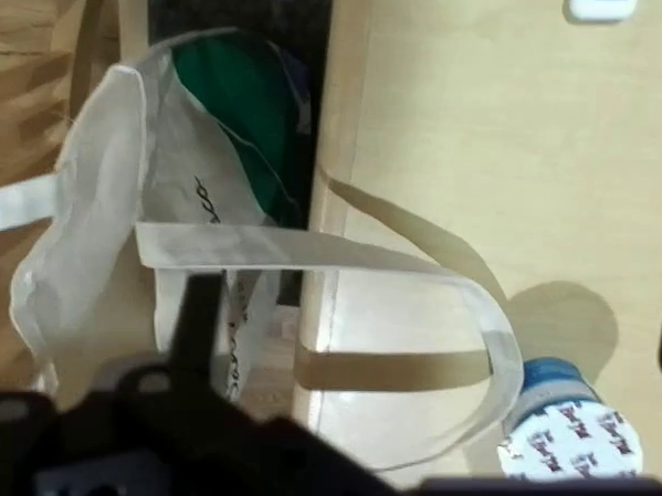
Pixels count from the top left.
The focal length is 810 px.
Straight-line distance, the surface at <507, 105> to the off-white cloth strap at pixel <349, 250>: 6.0 in.
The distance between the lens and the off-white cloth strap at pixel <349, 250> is 23.4 in.
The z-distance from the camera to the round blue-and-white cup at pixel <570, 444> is 23.1 in.
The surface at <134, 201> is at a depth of 22.4 in.
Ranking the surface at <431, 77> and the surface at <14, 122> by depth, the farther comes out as the surface at <14, 122>.
